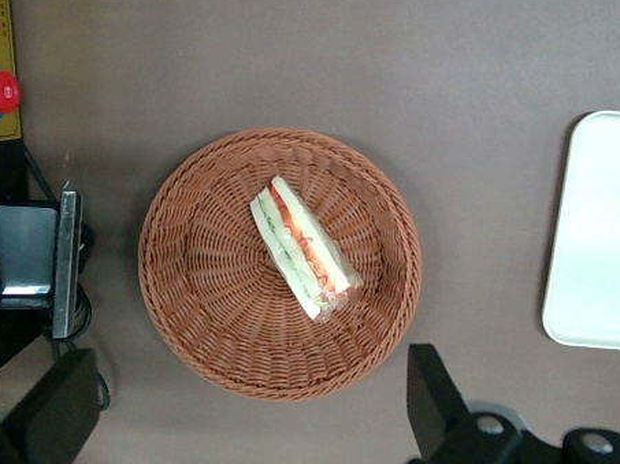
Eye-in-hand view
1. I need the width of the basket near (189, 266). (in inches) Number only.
12
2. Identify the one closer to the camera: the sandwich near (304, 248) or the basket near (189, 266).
sandwich
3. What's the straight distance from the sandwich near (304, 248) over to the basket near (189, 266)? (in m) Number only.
0.17
